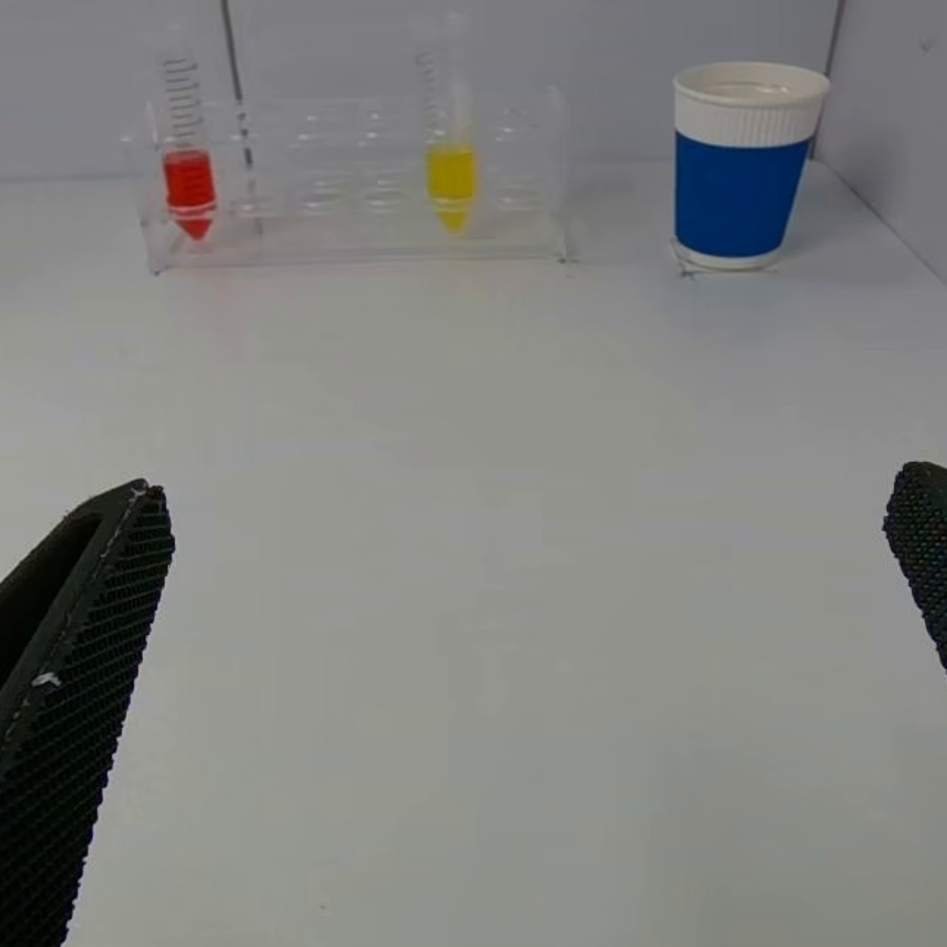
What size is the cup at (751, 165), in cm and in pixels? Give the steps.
Real size ≈ 11.0 cm
Edge pixels: (751, 62), (751, 268)
Apparent size = 268 - 62 = 206 px
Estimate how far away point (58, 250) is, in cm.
57.1
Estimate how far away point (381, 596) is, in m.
0.322
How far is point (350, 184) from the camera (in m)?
0.613
